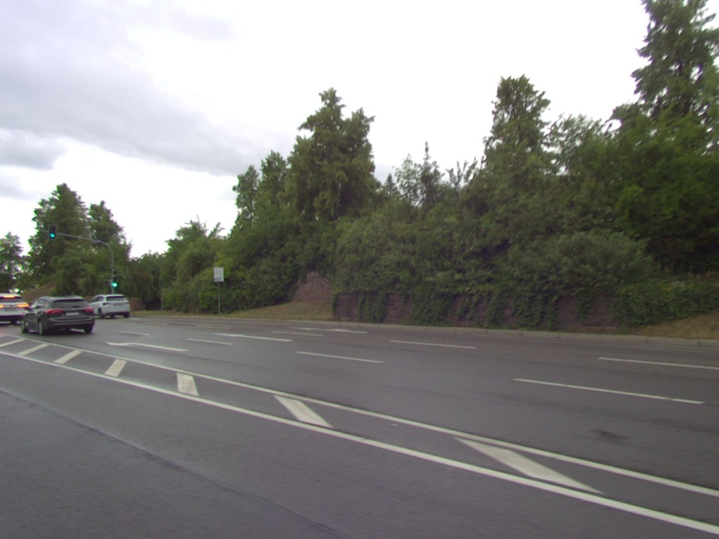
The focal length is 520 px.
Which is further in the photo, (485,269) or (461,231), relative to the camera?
(461,231)

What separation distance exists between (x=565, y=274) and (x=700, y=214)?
420 centimetres

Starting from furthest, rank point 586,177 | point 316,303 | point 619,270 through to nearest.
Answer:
point 316,303 > point 586,177 > point 619,270

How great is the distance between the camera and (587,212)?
53.0 ft

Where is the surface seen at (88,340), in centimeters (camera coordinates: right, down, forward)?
(-961, 248, 1886)

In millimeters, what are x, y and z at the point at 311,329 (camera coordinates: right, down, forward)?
(-2055, 2516, 22368)

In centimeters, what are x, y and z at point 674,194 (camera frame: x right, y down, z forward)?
(937, -217, 1505)

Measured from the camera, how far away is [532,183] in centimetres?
1956

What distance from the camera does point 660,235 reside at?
15001 millimetres

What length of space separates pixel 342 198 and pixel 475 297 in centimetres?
1624

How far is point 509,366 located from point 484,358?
1.25 metres

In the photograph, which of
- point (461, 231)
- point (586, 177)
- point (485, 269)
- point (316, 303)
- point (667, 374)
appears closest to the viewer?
point (667, 374)

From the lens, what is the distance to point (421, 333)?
18.3m

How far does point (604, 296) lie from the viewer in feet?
47.2

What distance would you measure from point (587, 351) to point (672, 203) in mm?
5763

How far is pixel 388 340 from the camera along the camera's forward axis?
1634 cm

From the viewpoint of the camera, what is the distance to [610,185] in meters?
17.0

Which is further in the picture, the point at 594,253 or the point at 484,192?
the point at 484,192

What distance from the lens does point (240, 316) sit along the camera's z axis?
102 ft

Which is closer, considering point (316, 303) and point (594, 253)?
point (594, 253)

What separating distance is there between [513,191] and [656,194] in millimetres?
4794

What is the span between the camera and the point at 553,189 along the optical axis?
17091 mm

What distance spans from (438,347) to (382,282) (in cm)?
728
